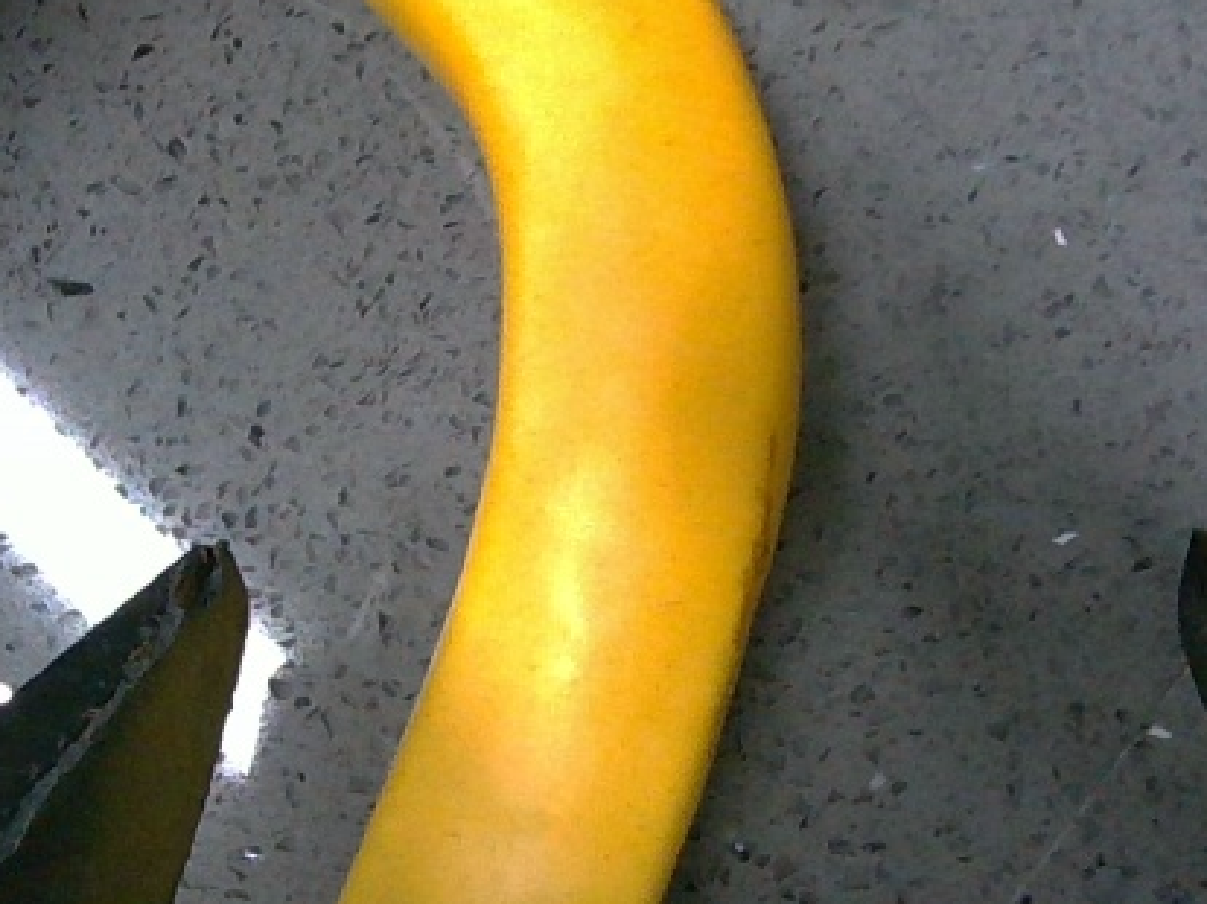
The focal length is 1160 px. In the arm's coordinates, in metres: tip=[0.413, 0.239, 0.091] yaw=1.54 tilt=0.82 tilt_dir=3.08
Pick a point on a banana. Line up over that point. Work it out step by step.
Banana: pixel (616, 325)
Where the gripper would land: (648, 586)
Offset right in the image ≈ -0.004 m
Offset up in the image ≈ 0.029 m
Image right, in the arm's axes = (cos(yaw), sin(yaw)) = (cos(1.54), sin(1.54)) = (0.031, 1.000)
Image up, in the arm's axes = (-sin(yaw), cos(yaw)) = (-1.000, 0.031)
Move = offset right × image right + offset up × image up = -0.004 × (0.031, 1.000) + 0.029 × (-1.000, 0.031) = (-0.029, -0.003) m
Target = tip + move = (0.413, 0.239) + (-0.029, -0.003) = (0.384, 0.236) m
Distance to move = √((-0.029)² + (-0.003)²) = 0.029 m
Lined up already (within 0.02 m)? 0.029 ≥ 0.02, so no
